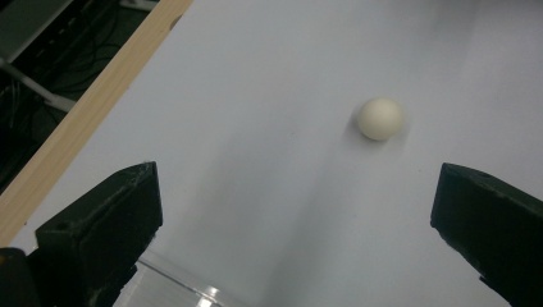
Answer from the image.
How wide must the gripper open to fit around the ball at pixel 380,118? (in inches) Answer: Around 1.5 in.
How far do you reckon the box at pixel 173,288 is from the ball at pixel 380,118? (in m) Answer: Around 0.243 m.
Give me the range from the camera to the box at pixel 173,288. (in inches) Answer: Around 10.0 in.
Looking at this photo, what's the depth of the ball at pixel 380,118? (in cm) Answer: Around 24.6 cm.
